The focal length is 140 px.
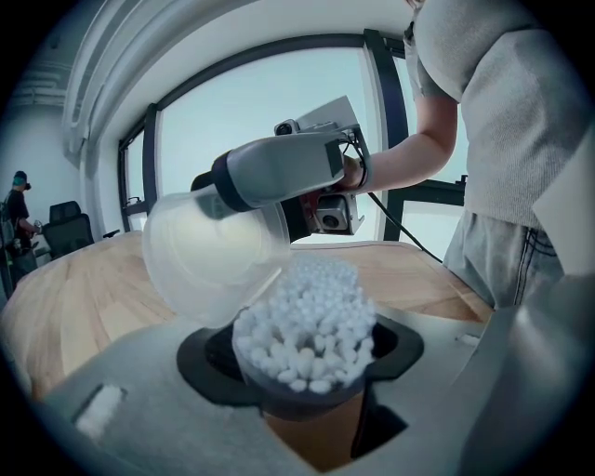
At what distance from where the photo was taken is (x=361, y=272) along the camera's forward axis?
0.207m

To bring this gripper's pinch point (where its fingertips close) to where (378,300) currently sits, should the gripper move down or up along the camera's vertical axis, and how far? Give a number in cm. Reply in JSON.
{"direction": "down", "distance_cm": 2.6}

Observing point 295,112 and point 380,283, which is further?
point 295,112

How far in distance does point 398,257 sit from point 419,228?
1.867 feet

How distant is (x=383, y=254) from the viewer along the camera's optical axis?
0.877 feet

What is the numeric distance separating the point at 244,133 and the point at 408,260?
0.893 metres

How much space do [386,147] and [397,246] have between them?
43.1cm

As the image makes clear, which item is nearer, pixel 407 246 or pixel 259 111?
pixel 407 246

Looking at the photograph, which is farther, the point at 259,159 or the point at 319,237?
the point at 319,237

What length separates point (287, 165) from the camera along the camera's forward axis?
0.190ft

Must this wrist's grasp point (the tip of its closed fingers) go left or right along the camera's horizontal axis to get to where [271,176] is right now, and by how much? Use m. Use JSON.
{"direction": "left", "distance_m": 0.020}

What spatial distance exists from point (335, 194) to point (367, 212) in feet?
1.965

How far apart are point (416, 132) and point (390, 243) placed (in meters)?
0.656

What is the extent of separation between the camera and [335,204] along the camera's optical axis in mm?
135

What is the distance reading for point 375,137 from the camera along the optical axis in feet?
1.768

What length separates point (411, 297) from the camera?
141mm

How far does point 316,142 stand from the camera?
6.5cm

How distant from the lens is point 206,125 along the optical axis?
2.121 ft

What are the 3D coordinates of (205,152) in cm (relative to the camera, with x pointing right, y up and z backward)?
(-58.8, 51.3, -69.8)

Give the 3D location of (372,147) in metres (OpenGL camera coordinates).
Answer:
(0.338, 0.412, -0.557)

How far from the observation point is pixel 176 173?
0.776m

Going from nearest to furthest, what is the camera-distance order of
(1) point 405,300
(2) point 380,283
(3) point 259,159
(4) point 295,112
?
(3) point 259,159, (1) point 405,300, (2) point 380,283, (4) point 295,112

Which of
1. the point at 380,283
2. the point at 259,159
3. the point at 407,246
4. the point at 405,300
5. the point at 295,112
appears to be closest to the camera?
the point at 259,159

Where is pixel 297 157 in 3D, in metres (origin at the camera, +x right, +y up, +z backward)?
(-0.001, 0.036, -0.060)

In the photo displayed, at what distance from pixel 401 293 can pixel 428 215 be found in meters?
0.711

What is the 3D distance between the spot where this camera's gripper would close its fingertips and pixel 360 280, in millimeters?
112

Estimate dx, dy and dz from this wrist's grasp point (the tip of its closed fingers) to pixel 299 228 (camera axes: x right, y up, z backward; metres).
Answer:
(-0.009, 0.060, -0.044)
